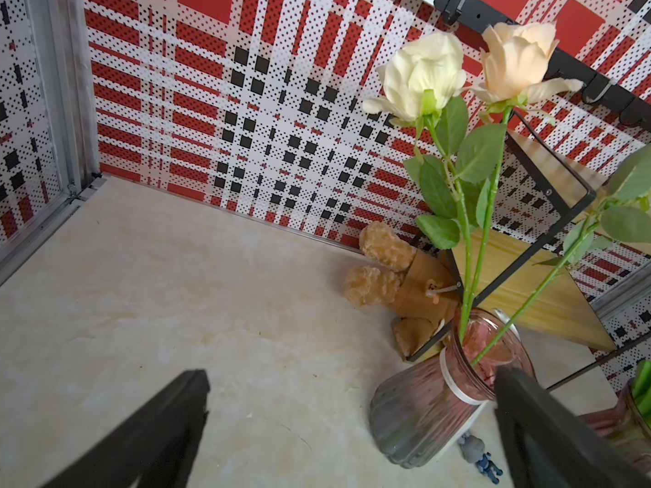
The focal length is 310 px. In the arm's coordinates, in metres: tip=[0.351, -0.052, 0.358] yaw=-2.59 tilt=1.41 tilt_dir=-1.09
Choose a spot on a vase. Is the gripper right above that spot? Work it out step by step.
Vase: at (424, 410)
Going straight down, the gripper lands: below the picture
Error right in the picture ≈ 0.194 m
Error up in the picture ≈ 0.109 m
Picture right, in the arm's axes = (cos(yaw), sin(yaw)) = (cos(-2.59), sin(-2.59)) = (-0.852, -0.524)
Picture up, in the arm's axes = (-sin(yaw), cos(yaw)) = (0.524, -0.852)
Move = error right · picture right + error up · picture up = 0.194 · (-0.852, -0.524) + 0.109 · (0.524, -0.852) = (-0.108, -0.195) m
New position = tip + move = (0.351, -0.052) + (-0.108, -0.195) = (0.243, -0.247) m
Distance to move = √((-0.108)² + (-0.195)²) = 0.223 m
Lined up (within 0.02 m)? 0.223 ≥ 0.02, so no
